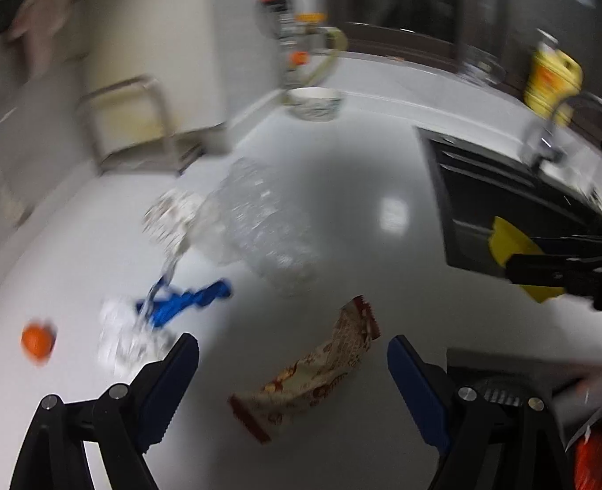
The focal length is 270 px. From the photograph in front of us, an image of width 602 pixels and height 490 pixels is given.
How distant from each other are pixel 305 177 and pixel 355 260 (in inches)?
6.20

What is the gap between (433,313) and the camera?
0.21 metres

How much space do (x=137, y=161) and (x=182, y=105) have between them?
150 millimetres

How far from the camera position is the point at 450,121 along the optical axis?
0.55 meters

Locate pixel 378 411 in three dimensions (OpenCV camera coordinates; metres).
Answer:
(0.055, 0.114, 0.157)

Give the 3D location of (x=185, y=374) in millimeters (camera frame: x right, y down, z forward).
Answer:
(-45, 50, 90)

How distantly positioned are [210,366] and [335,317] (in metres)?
0.11

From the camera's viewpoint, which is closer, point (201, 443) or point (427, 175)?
point (201, 443)

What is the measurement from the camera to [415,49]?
0.56 meters

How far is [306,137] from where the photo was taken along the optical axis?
0.46m

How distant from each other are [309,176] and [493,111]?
0.55 m

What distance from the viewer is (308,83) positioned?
0.56 meters

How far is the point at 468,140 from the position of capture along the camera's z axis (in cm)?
53.7

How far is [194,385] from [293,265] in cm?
12.5

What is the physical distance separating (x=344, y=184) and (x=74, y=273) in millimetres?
364

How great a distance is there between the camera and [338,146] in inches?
17.32

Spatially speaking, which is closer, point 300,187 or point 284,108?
point 300,187

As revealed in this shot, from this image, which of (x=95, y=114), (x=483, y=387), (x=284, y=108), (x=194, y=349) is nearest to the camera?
(x=194, y=349)

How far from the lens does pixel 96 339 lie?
185 millimetres

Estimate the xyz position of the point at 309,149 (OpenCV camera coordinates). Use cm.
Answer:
(1.5, -15.8, 42.7)

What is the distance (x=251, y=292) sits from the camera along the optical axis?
22.9 centimetres

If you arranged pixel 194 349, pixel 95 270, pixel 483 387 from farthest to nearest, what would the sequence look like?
pixel 95 270 → pixel 483 387 → pixel 194 349

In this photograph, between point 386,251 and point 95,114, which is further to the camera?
point 95,114
